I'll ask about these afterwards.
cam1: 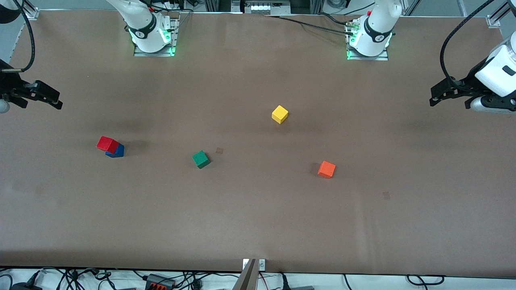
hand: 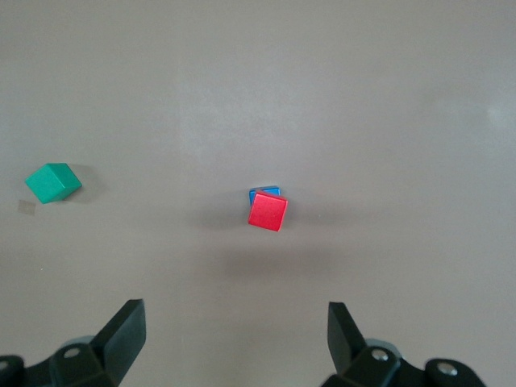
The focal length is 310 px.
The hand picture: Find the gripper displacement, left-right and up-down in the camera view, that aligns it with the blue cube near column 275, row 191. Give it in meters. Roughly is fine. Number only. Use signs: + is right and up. [0.04, 0.03]
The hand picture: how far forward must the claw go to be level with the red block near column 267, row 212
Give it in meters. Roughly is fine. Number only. 0.30
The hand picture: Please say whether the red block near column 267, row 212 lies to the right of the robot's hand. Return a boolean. true
